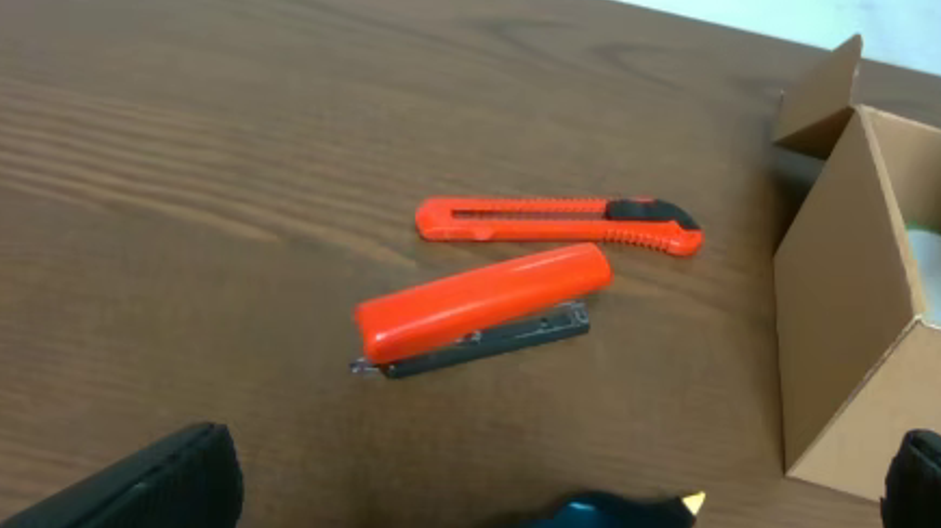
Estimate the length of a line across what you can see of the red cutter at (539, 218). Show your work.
Physical span ≈ 14.6 cm
Edge pixels: (418, 211), (701, 229)
Span in the image = √((701 − 418)² + (229 − 211)²) = 284 px
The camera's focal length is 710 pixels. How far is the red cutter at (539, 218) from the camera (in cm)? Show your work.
Distance = focal length × physical span / span in the image = 710 × 14.6 / 284 = 36.5 cm
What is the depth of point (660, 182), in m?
0.41
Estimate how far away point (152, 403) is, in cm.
24.5
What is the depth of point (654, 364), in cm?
30.8
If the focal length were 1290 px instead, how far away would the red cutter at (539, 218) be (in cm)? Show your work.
Distance = focal length × physical span / span in the image = 1290 × 14.6 / 284 = 66.3 cm
